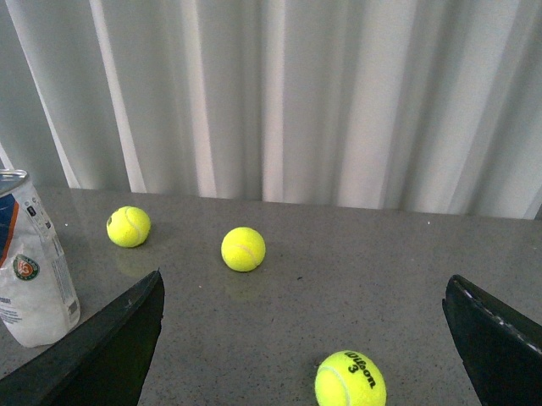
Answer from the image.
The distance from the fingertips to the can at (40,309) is 38.0 cm.
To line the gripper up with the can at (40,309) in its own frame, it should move 26.0 cm left and 20.9 cm down.
